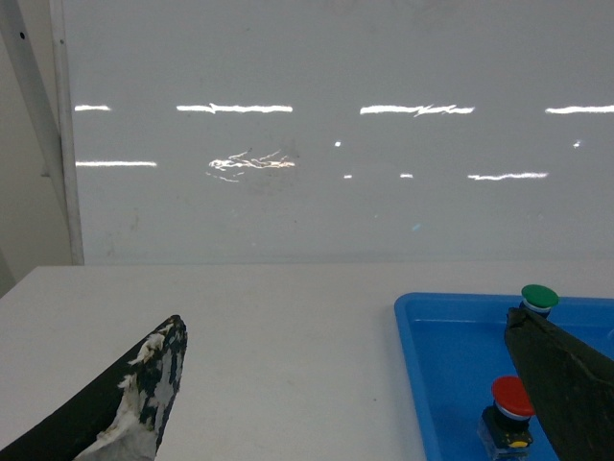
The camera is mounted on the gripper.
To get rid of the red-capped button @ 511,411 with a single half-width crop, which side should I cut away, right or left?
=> right
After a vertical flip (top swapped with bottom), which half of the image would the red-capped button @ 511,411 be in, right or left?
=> right
